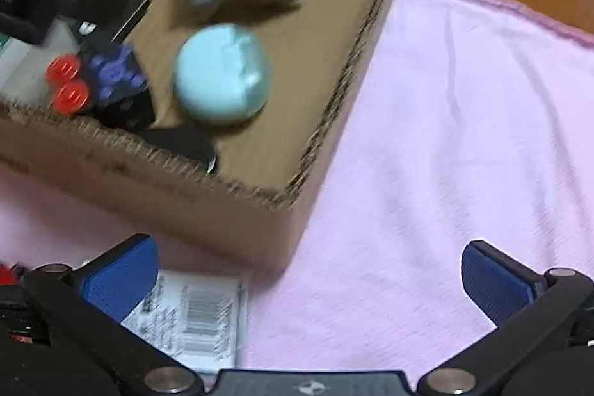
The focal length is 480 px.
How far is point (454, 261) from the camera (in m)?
0.230
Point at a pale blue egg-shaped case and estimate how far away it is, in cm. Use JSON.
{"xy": [223, 76], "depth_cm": 23.5}
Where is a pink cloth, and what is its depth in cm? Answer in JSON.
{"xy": [488, 140], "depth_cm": 27.4}
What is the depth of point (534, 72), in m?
0.310
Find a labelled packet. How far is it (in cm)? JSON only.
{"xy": [194, 320], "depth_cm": 19.6}
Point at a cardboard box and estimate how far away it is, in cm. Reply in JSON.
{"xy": [360, 50], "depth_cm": 20.2}
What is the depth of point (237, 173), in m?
0.235
